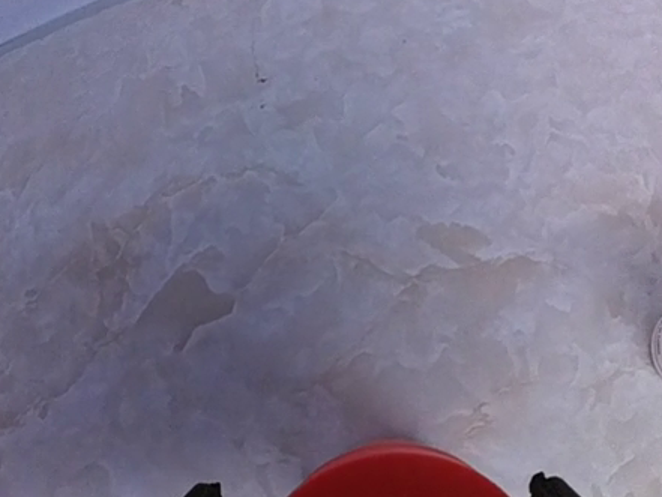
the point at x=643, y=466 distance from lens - 16.9 cm
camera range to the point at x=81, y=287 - 21.7 cm
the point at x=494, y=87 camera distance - 23.2 cm
